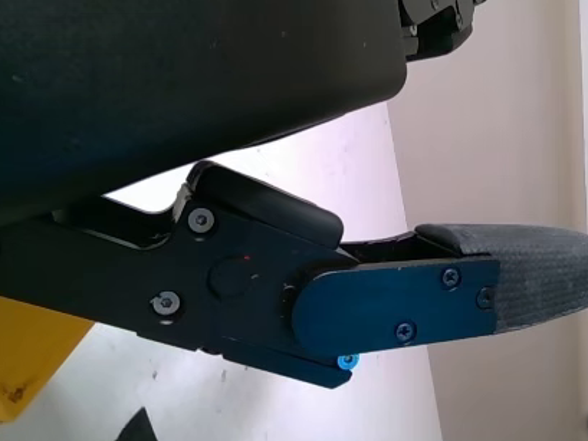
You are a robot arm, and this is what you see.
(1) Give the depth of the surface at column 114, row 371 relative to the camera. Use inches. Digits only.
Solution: 8.2
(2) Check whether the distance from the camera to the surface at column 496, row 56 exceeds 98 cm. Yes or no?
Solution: No
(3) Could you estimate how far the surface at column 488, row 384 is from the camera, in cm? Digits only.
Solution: 67.9
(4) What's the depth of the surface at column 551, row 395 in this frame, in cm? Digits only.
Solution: 65.2
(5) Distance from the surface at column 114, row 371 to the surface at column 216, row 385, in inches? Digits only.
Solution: 2.7
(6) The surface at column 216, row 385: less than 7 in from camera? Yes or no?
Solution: No
